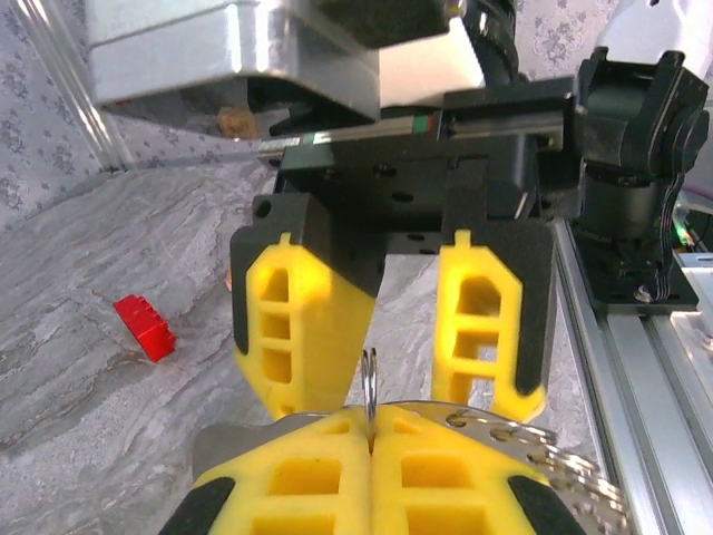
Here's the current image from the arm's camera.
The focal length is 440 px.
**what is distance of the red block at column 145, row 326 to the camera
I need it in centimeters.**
Roughly 35.0 cm.

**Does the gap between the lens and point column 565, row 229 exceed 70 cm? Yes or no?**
no

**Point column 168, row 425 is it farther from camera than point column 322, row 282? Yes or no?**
yes

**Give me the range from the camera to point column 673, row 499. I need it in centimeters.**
I'd say 22.1 cm.

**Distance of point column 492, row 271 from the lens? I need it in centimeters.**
It's 10.0 cm away.

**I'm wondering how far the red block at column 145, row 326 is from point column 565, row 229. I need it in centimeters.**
Roughly 38.2 cm.

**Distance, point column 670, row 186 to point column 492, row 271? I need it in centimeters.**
Roughly 31.0 cm in a straight line.

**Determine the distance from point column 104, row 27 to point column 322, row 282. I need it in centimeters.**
approx 8.1 cm

